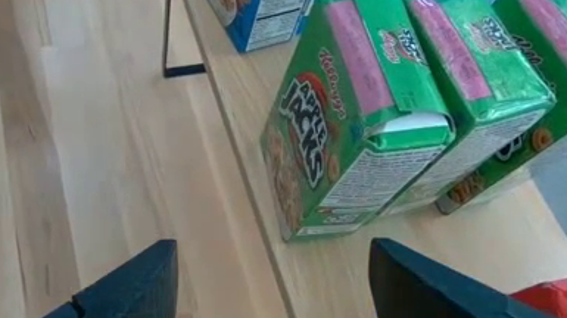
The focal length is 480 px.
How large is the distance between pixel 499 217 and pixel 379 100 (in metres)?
0.191

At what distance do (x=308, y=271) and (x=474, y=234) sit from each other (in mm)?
115

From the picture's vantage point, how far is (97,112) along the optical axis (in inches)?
17.74

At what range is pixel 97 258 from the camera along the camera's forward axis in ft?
1.264

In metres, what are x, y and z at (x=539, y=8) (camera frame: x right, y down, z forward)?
(0.117, -0.069, 0.234)

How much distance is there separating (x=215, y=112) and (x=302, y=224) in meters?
0.261

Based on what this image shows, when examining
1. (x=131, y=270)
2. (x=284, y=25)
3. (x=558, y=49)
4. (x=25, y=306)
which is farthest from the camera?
(x=25, y=306)

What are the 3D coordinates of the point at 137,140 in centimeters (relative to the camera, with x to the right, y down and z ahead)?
(-14.1, -1.8, 44.8)

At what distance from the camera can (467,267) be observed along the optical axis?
0.302 m

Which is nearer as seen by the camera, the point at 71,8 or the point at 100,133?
the point at 100,133

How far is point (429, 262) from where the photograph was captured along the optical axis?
3.67 inches

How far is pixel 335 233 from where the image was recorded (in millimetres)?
278

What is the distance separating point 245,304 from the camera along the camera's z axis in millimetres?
402

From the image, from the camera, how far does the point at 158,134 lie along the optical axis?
1.498ft

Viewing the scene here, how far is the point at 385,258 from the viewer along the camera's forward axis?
9.7 centimetres

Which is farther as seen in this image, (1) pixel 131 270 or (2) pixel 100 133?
(2) pixel 100 133

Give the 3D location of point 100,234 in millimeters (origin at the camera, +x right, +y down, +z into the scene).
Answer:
(-158, 66, 396)

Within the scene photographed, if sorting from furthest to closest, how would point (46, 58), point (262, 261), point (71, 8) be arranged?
point (71, 8)
point (46, 58)
point (262, 261)

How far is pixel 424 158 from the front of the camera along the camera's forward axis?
0.194 meters

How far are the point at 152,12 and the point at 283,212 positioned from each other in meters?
0.355

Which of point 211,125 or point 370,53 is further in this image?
point 211,125

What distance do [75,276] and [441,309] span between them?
36.3 cm
